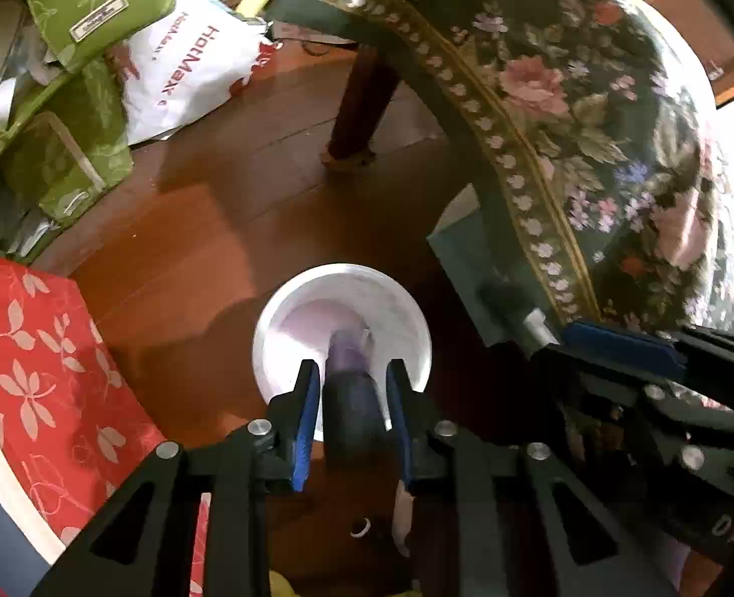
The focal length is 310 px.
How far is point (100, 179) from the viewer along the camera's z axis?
361 millimetres

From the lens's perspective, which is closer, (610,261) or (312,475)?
(610,261)

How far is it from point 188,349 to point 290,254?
232 millimetres

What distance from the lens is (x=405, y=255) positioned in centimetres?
55.6

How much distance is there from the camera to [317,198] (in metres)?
0.523

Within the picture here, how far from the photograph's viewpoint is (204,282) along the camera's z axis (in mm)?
453

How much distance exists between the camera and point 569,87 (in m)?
0.134

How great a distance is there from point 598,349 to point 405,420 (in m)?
0.084

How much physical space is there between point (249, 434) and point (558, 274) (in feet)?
0.704

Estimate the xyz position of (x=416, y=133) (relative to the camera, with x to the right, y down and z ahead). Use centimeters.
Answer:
(11.2, -36.1, 60.3)

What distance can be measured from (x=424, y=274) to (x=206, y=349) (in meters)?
0.402

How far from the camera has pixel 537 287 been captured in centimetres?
20.4

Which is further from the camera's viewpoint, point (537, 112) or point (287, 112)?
point (287, 112)

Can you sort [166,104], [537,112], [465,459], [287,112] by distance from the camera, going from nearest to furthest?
[465,459] < [537,112] < [166,104] < [287,112]

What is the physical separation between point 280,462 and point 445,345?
51.6 cm

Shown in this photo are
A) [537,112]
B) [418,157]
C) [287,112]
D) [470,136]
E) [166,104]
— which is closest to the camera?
[537,112]

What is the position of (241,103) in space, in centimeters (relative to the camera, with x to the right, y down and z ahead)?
(-25.5, -40.0, 50.4)

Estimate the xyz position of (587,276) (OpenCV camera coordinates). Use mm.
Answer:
(167, -15, 190)

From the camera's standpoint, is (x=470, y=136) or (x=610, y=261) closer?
(x=610, y=261)

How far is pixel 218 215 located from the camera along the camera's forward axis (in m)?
0.471

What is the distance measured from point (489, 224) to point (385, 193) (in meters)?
0.384

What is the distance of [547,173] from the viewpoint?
16.7cm

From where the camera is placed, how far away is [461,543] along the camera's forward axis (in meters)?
0.043
